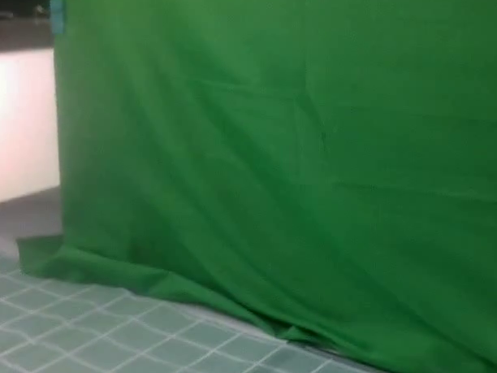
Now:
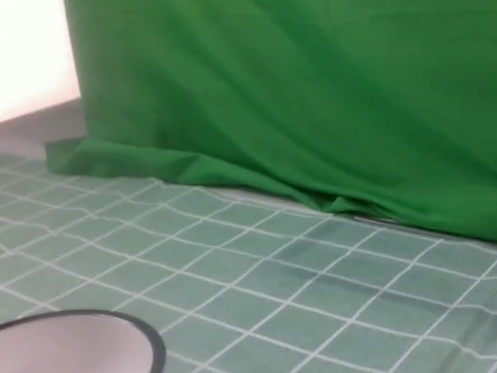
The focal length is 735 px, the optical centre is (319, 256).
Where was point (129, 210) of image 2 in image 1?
[102, 321]
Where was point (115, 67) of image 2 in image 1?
[97, 185]
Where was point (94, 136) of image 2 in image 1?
[70, 243]
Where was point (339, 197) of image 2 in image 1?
[293, 327]
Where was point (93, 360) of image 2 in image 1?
out of view
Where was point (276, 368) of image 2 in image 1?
out of view
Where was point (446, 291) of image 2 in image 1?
out of view
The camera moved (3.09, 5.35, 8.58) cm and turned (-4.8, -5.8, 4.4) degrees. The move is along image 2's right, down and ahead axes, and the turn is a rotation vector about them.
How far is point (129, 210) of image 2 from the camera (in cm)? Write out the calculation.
In image 1: (102, 321)
Lens distortion: small
With the camera's turn undone = (102, 321) rotated by (4.8, 5.8, -4.4) degrees = (185, 272)
Shift in y = 272 - 210 = 62 px
Pixels from centre = 272 - 256 = 16 px
Depth = (focal length * move down - pixels from centre * move ahead) / shift = (735 * 5.35 - 16 * 8.58) / 62 = (3932.25 - 137.28) / 62 = 3794.97 / 62 = 61.2 cm
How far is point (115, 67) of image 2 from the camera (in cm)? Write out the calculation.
In image 1: (97, 185)
Lens distortion: small
With the camera's turn undone = (97, 185) rotated by (4.8, 5.8, -4.4) degrees = (167, 139)
Shift in y = 139 - 67 = 72 px
Pixels from centre = 139 - 256 = -117 px
Depth = (focal length * move down - pixels from centre * move ahead) / shift = (735 * 5.35 - (-117) * 8.58) / 72 = (3932.25 - (-1003.86)) / 72 = 4936.11 / 72 = 68.6 cm
